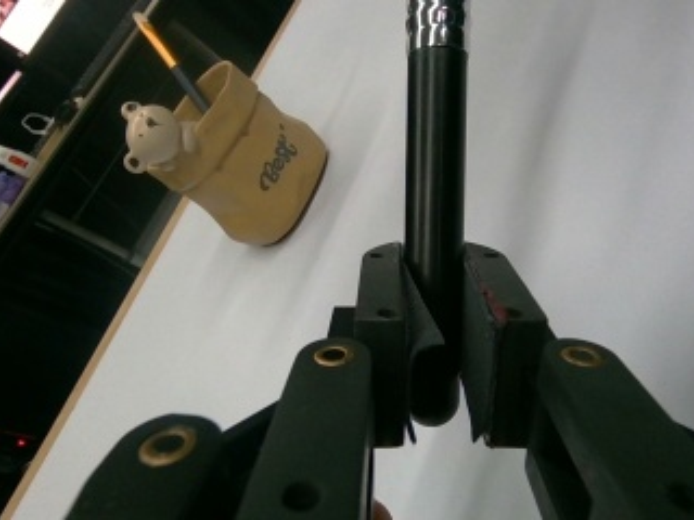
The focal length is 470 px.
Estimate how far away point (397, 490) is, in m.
0.156
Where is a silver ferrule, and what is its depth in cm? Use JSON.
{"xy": [437, 27], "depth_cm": 7.8}
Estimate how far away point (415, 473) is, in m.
0.154
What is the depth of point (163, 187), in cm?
164.3
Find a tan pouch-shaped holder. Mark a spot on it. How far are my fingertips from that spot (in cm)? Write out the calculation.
Where the fingertips would meet: pixel (424, 292), depth ≈ 11.4 cm
Tan pouch-shaped holder: pixel (248, 174), depth ≈ 25.5 cm
Forward = object depth − fingertip depth = 25.5 − 11.4 = 14.1 cm
Right of the fingertips ≈ -8.3 cm
Down from the fingertips ≈ -5.4 cm
Total distance = √(forward² + right² + down²) = √(14.1² + (-8.3)² + (-5.4)²) = 17.2 cm
